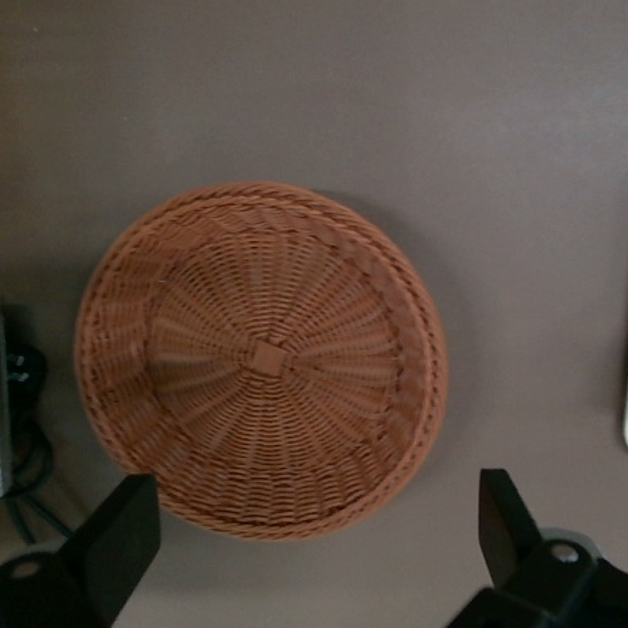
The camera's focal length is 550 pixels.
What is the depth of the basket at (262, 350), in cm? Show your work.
True size: about 28.9 cm
Opposite edges: (130, 228), (395, 493)
Size in the image = sqrt((395 - 130)^2 + (493 - 228)^2) = 375 px
Depth = focal length * true size / size in the image = 550 * 28.9 / 375 = 42.4 cm
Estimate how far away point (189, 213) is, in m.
0.41
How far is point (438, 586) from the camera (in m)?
0.52
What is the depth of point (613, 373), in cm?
47.4
